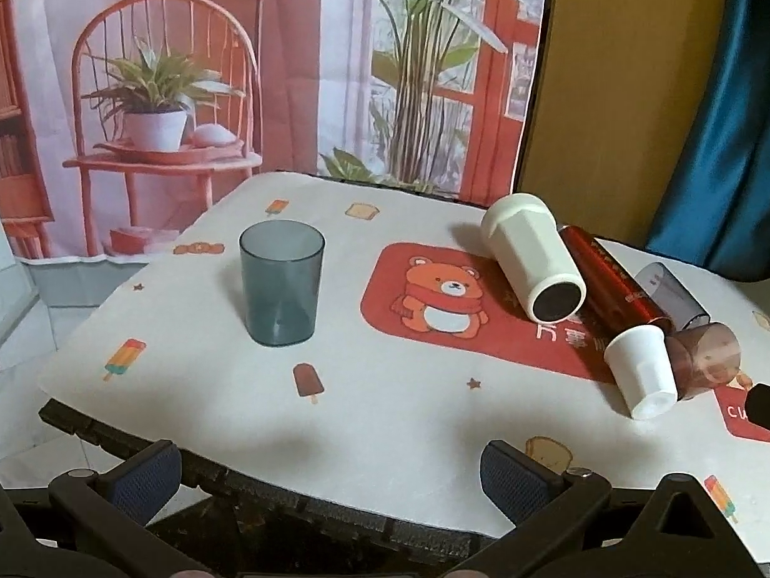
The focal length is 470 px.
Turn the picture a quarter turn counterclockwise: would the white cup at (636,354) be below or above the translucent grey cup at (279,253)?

Above

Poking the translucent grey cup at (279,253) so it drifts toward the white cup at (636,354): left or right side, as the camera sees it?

Left

